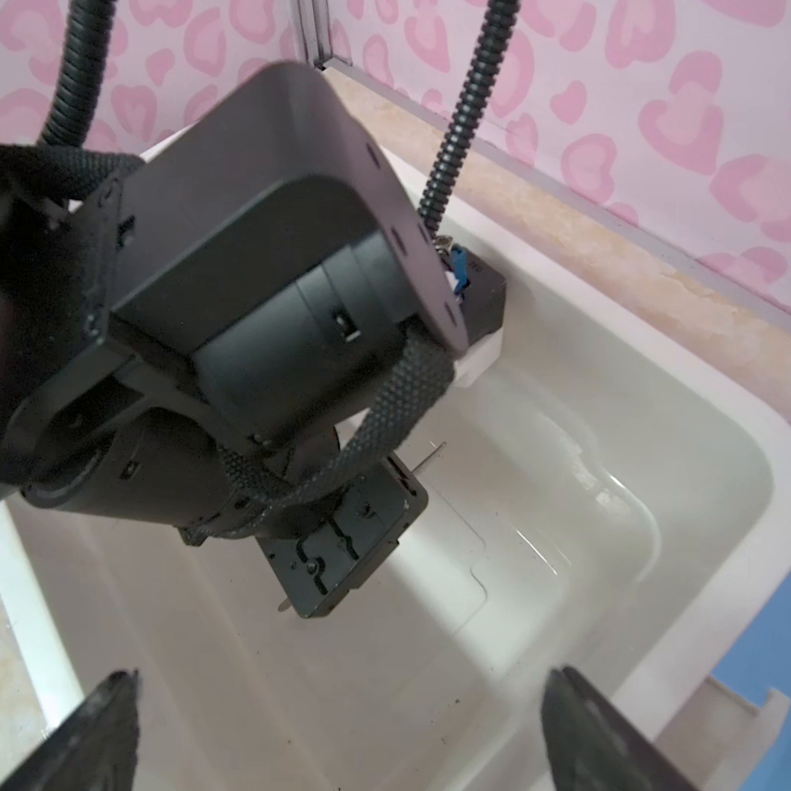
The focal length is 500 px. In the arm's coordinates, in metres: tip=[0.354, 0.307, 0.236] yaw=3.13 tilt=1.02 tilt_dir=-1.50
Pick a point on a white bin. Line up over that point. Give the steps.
White bin: pixel (618, 523)
Spot straight below the gripper: (383, 723)
Offset right in the image ≈ 0.120 m
Offset up in the image ≈ 0.074 m
Image right, in the arm's axes = (cos(yaw), sin(yaw)) = (cos(3.13), sin(3.13)) = (-1.000, 0.012)
Image up, in the arm's axes = (-sin(yaw), cos(yaw)) = (-0.012, -1.000)
Move = offset right * image right + offset up * image up = 0.120 * (-1.000, 0.012) + 0.074 * (-0.012, -1.000) = (-0.121, -0.073) m
Goal = tip + move = (0.354, 0.307) + (-0.121, -0.073) = (0.233, 0.234) m
Distance to move = sqrt((-0.121)^2 + (-0.073)^2) = 0.141 m
Lined up before the move (within 0.02 m)? 0.141 >= 0.02, so no
